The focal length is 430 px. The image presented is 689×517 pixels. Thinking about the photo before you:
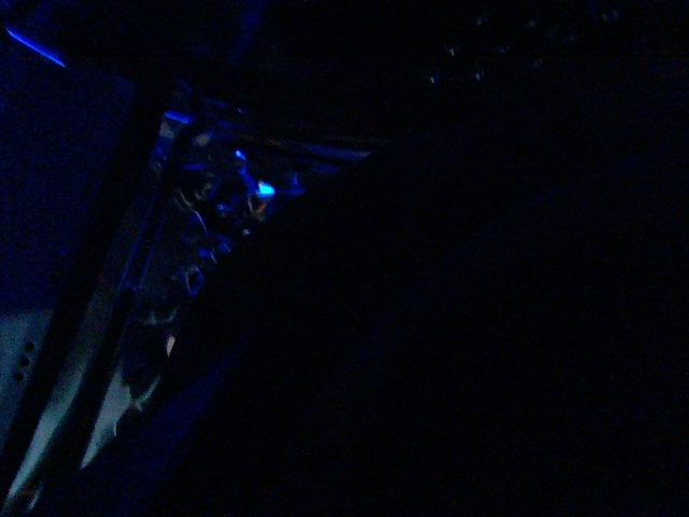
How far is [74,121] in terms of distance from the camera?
19.7 cm

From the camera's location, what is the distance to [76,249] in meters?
0.181

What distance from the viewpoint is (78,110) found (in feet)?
0.654
